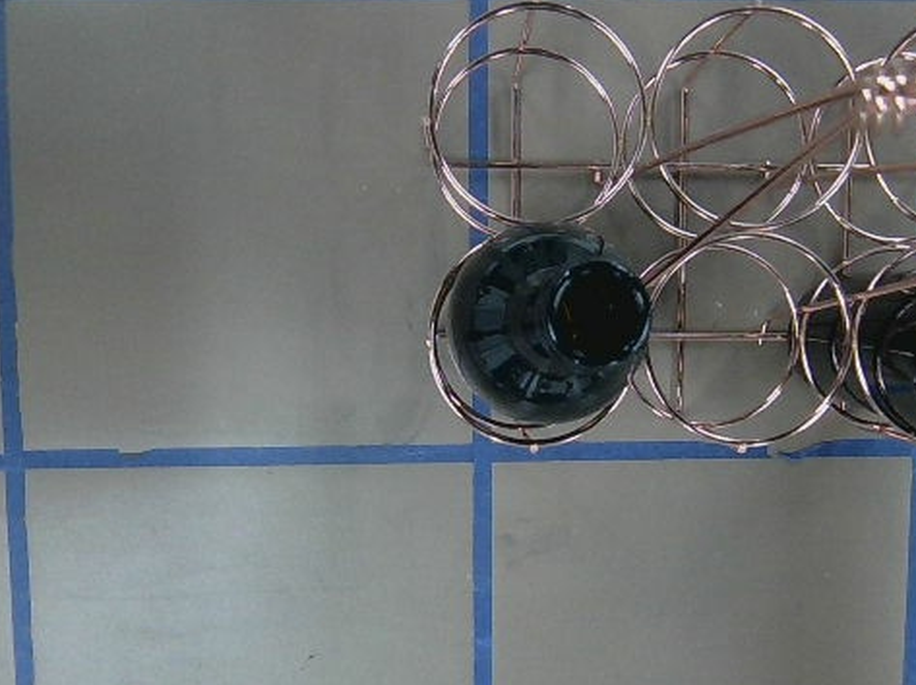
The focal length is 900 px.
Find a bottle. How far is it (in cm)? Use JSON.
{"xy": [550, 316], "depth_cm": 21.8}
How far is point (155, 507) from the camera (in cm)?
47.2
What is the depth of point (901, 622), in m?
0.49
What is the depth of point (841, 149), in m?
0.47
